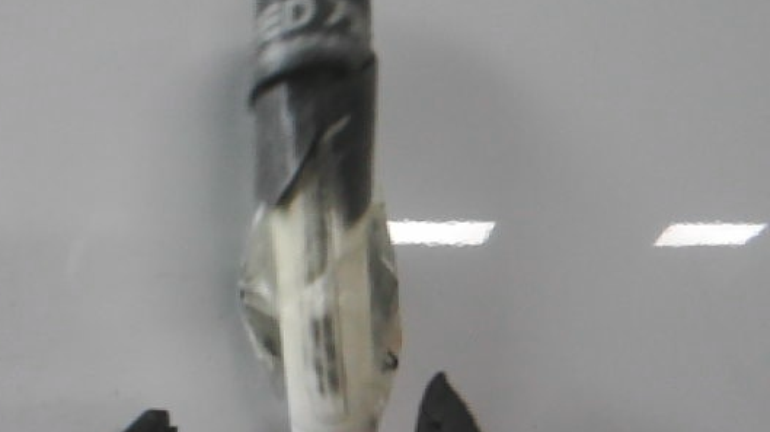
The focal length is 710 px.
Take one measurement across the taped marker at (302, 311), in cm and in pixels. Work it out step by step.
Real size: about 2.6 cm
Edge pixels: (245, 315), (399, 306)
Apparent size = sqrt((399 - 245)^2 + (315 - 306)^2) = 154 px
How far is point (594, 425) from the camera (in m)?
0.15
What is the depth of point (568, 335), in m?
0.15
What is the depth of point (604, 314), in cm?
15.2
